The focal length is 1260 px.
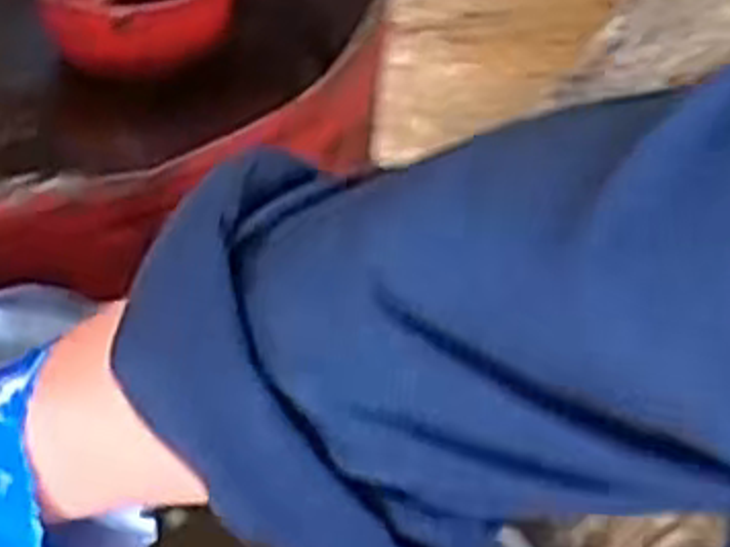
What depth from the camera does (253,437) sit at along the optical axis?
332 mm

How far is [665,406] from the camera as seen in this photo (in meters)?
0.300

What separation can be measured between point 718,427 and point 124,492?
0.615 feet

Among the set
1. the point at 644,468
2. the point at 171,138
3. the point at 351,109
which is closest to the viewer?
the point at 644,468

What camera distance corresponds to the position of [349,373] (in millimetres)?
331

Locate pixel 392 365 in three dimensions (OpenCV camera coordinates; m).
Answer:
(0.007, 0.023, 0.324)

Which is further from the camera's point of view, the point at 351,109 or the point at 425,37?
the point at 425,37

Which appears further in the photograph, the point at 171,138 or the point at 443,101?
the point at 443,101

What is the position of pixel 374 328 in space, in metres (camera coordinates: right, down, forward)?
(0.002, 0.014, 0.323)

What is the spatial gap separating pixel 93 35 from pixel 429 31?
0.485 metres

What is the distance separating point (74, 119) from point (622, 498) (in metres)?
0.815

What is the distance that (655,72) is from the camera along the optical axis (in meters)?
1.042

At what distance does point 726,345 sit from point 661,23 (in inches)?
33.18

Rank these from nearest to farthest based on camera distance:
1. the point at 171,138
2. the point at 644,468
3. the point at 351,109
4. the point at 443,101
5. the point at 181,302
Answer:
the point at 644,468 → the point at 181,302 → the point at 351,109 → the point at 171,138 → the point at 443,101

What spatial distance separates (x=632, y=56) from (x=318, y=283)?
2.704 feet

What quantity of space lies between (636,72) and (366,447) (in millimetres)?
819

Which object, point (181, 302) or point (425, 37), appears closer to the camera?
point (181, 302)

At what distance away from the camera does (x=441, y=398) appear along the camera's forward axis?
32.2 centimetres

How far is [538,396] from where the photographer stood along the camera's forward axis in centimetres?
31.2

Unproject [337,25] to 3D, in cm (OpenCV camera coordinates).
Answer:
(-2.4, -21.8, 110.1)

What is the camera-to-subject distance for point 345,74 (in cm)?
74.8

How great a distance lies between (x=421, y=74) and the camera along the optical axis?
1311mm

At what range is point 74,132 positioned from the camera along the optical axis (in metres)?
1.058
